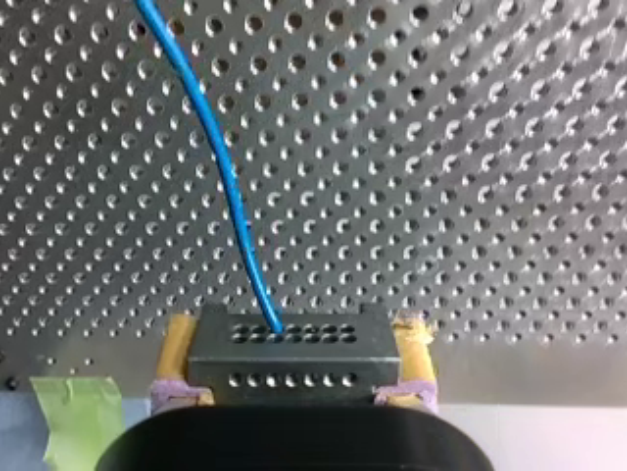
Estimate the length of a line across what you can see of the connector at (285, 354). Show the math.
True span ≈ 3.9 cm
Endpoints: (189, 354), (396, 354)
Apparent span = 396 - 189 = 207 px
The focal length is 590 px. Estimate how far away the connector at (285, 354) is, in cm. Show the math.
Depth = focal length * true span / apparent span = 590 * 3.9 / 207 = 11.1 cm
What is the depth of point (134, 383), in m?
0.460
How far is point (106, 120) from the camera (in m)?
0.331
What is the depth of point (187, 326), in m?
0.125
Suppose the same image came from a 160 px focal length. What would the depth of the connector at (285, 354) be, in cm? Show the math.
Depth = focal length * true span / apparent span = 160 * 3.9 / 207 = 3.0 cm
